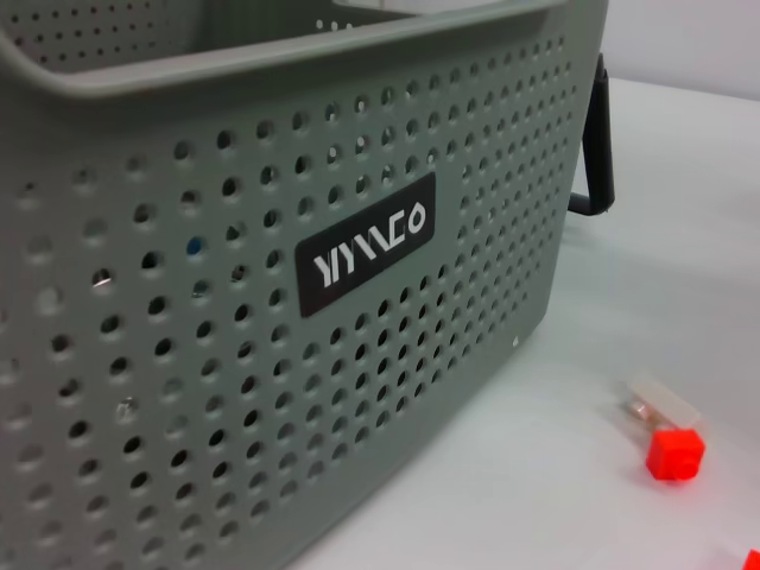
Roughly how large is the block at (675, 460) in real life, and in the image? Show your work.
Physical span ≈ 1.8 cm
Endpoints: (675, 430), (675, 480)
Apparent span = 480 - 430 = 50 px
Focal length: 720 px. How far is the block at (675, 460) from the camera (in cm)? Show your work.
Distance = focal length · physical span / apparent span = 720 · 1.8 / 50 = 25.9 cm
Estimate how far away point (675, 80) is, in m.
0.810
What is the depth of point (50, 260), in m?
0.129
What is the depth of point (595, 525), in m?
0.247
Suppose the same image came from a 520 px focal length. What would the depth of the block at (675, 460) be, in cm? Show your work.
Distance = focal length · physical span / apparent span = 520 · 1.8 / 50 = 18.7 cm
